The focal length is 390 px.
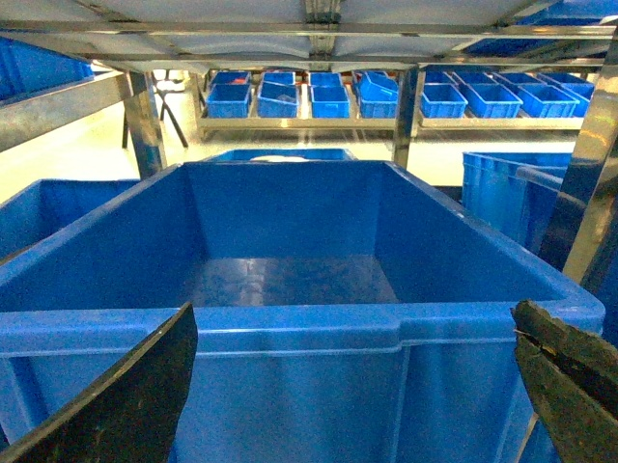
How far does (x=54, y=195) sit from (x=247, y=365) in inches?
48.34

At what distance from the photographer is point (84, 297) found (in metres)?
0.307

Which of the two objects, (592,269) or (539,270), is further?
(592,269)

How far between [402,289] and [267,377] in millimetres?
348

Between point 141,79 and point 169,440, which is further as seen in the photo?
point 141,79

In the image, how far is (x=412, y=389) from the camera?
0.215 meters

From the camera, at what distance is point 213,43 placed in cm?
56.6

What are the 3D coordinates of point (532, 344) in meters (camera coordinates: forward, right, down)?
(0.093, 0.051, 0.025)

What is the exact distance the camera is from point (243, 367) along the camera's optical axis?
198mm

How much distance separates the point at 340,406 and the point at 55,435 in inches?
6.76

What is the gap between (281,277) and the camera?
24.17 inches

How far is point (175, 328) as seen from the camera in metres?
0.090

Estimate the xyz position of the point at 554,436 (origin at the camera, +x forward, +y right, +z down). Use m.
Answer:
(0.088, 0.053, 0.044)

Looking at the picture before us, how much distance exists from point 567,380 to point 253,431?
0.184 meters

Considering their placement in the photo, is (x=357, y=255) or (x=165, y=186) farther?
(x=357, y=255)

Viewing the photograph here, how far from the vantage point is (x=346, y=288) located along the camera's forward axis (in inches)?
22.82

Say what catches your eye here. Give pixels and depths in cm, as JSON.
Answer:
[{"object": "steel shelf rails", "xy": [319, 29], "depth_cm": 45.0}]

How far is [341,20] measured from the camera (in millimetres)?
435
